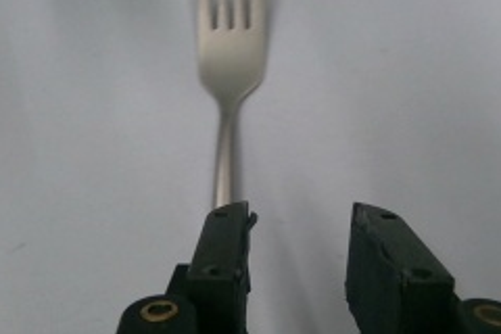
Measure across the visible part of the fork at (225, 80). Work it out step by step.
Physical span ≈ 2.0 cm
Endpoints: (201, 80), (259, 80)
Apparent span = 259 - 201 = 58 px
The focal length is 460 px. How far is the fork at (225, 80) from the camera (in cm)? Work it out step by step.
Distance from the camera = focal length · physical span / apparent span = 460 · 2.0 / 58 = 15.9 cm
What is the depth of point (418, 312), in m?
0.072
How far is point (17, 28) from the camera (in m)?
0.168
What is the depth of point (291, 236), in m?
0.148
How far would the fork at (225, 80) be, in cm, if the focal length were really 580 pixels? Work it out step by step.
Distance from the camera = focal length · physical span / apparent span = 580 · 2.0 / 58 = 20.0 cm
